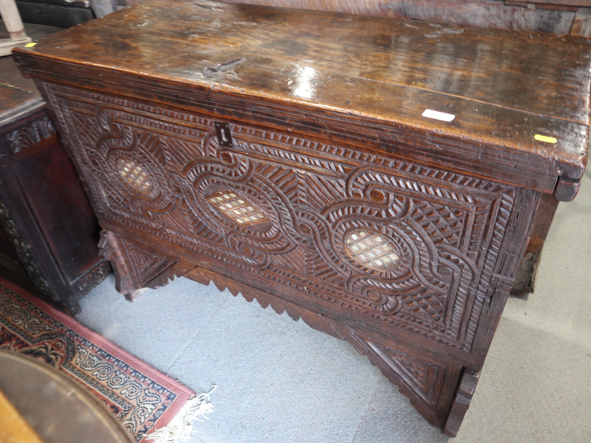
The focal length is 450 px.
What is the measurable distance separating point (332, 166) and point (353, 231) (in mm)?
180

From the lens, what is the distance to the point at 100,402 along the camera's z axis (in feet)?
2.39

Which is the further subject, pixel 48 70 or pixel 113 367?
pixel 113 367

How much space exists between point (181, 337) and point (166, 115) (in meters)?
0.93

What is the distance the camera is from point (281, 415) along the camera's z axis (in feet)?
4.88

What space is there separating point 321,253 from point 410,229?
0.89 feet

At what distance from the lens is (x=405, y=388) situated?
4.42ft

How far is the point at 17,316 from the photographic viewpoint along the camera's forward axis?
6.09ft

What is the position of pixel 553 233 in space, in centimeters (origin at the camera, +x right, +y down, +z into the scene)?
(120, 6, 206)

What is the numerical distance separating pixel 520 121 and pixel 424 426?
3.36ft

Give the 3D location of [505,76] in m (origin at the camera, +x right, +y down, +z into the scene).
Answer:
(0.47, -0.33, 1.00)

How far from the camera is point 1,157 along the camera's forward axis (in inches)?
56.5

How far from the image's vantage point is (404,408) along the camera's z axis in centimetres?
148

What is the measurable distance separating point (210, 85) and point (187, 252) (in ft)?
2.17

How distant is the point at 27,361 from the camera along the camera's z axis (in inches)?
30.9

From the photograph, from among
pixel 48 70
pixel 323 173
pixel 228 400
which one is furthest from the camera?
pixel 228 400

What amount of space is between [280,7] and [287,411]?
1375 mm

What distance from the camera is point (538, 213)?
1473 millimetres

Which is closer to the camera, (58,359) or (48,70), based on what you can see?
(48,70)

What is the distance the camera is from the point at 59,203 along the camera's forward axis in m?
1.67

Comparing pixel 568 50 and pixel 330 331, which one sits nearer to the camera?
pixel 568 50

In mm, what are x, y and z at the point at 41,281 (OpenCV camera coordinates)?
(-981, 230, 1767)

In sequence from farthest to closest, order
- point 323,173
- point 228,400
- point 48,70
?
point 228,400
point 48,70
point 323,173
